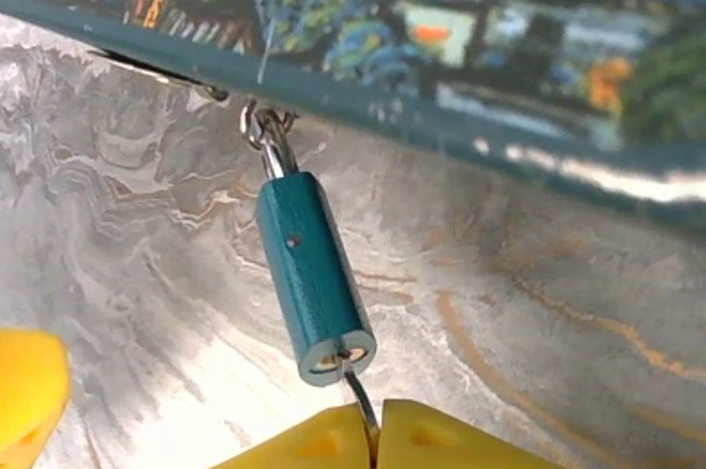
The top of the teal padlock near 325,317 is 0.047 m above the work surface.
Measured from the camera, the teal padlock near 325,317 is 0.088 m away.
